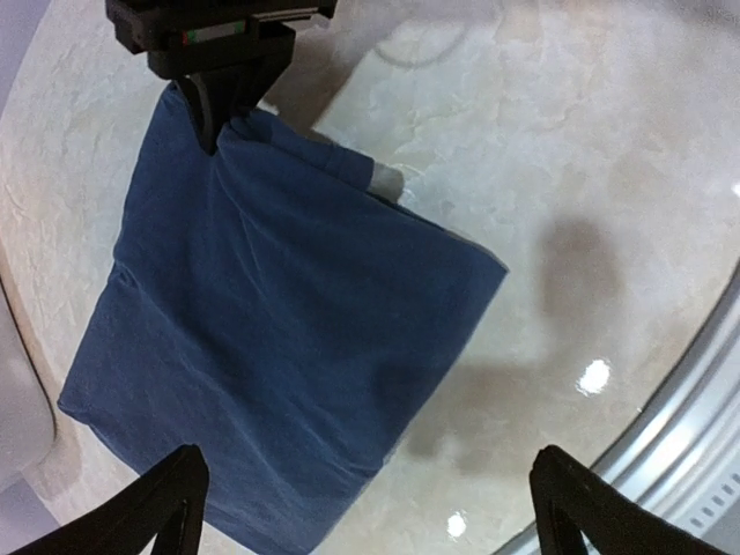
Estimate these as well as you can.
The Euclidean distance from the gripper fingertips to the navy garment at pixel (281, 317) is 125 mm.
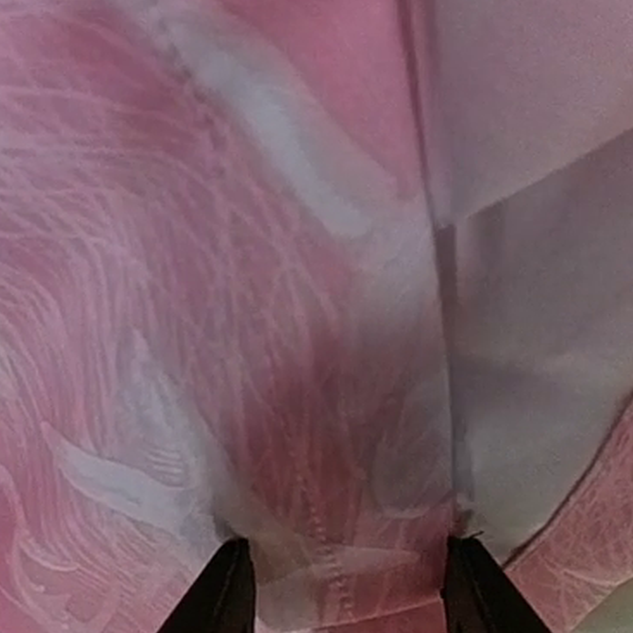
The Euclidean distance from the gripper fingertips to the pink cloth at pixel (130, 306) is 58 mm.
